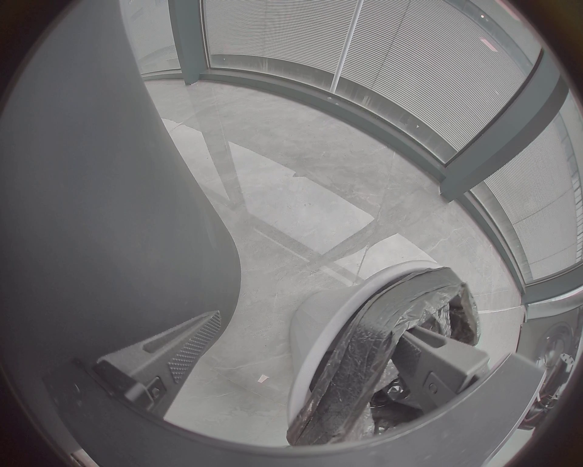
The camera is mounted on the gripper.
Prompt: Identify the one closer to the camera: the spot at (296, 258) or the spot at (388, 205).
A: the spot at (296, 258) B: the spot at (388, 205)
Response: A

Prompt: Identify the one closer to the camera: the spot at (323, 90) or the spot at (320, 157).
A: the spot at (323, 90) B: the spot at (320, 157)
Response: B

Prompt: Identify the one closer to the camera: the spot at (383, 167) or the spot at (270, 170).
A: the spot at (383, 167) B: the spot at (270, 170)
Response: B

Prompt: I'd like the distance from the camera to the spot at (318, 156).
A: 21.9 cm B: 45.9 cm
Response: B

Prompt: need distance the spot at (388, 205) to the spot at (323, 90)
A: 39.4 cm B: 57.6 cm
Response: B

